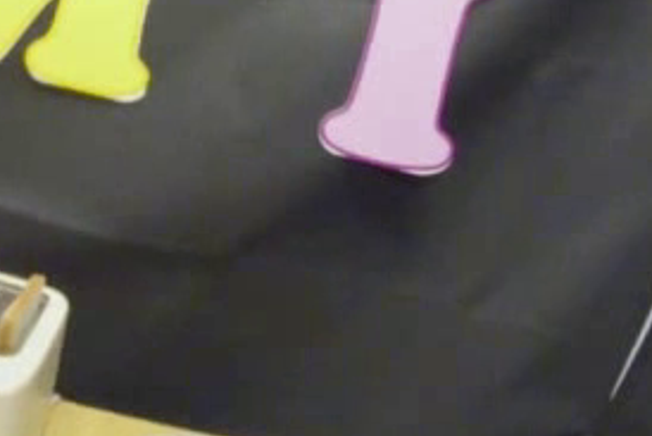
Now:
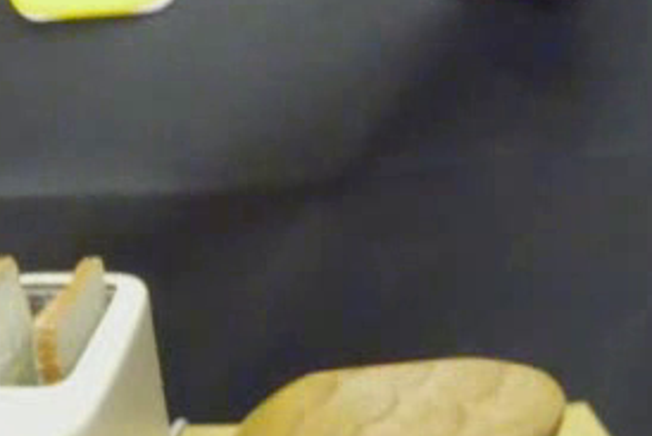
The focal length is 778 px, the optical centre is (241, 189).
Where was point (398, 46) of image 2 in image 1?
[289, 181]
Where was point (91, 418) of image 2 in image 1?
[23, 384]
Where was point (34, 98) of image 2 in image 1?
[16, 136]
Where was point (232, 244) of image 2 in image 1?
[124, 282]
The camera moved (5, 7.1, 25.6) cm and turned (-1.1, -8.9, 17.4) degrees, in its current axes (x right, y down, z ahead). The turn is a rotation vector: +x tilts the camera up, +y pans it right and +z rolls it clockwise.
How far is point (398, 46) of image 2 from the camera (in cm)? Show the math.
Match in image 1: (289, 181)
Lens distortion: too large to triangulate
Depth by eye ~ 65.6 cm
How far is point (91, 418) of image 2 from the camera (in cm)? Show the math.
Match in image 1: (23, 384)
Lens distortion: too large to triangulate
Depth by eye ~ 37.6 cm
